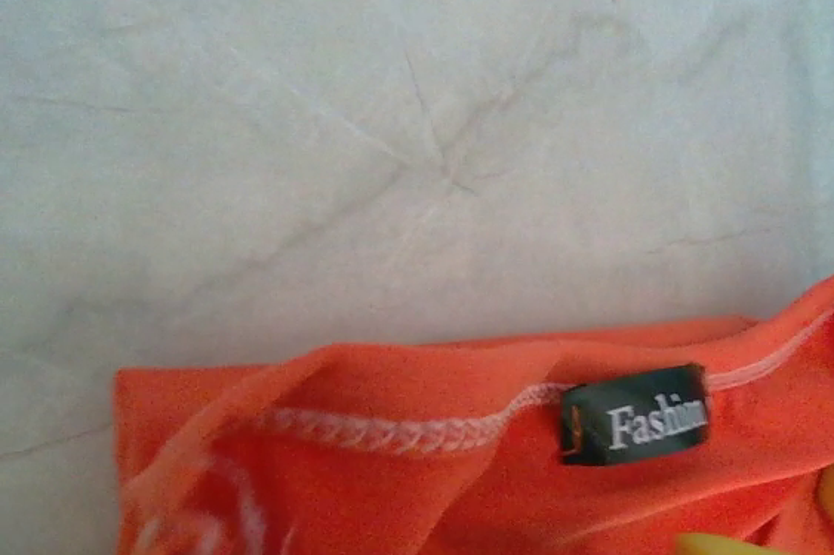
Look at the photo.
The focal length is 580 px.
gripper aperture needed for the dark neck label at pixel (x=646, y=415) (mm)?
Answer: 16 mm.
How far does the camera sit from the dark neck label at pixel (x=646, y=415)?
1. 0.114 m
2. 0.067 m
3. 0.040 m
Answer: 1
